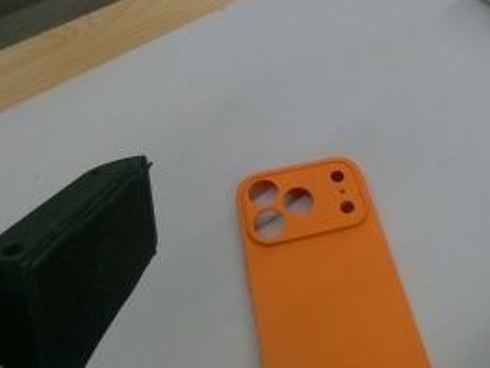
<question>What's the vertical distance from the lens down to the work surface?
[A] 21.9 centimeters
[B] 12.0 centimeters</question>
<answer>A</answer>
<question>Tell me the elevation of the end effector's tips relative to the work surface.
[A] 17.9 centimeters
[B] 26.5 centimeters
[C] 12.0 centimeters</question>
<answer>C</answer>
